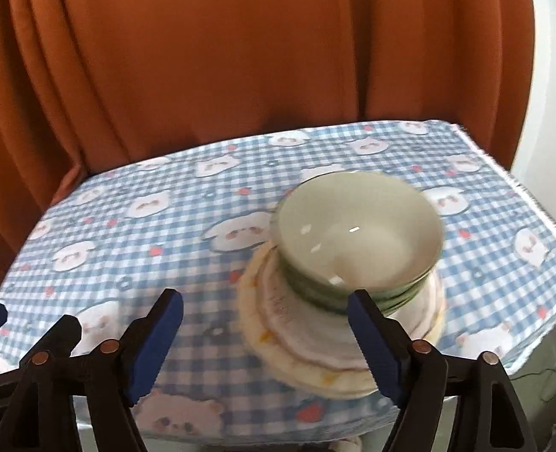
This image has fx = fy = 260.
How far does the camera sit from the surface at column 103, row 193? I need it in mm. 521 mm
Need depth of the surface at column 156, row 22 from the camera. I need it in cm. 38.2 cm
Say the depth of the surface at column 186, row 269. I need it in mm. 333 mm
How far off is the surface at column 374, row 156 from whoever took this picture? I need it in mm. 513 mm
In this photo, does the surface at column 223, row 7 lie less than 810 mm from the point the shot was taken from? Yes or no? yes
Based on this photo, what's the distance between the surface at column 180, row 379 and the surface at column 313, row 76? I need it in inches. 24.2 in
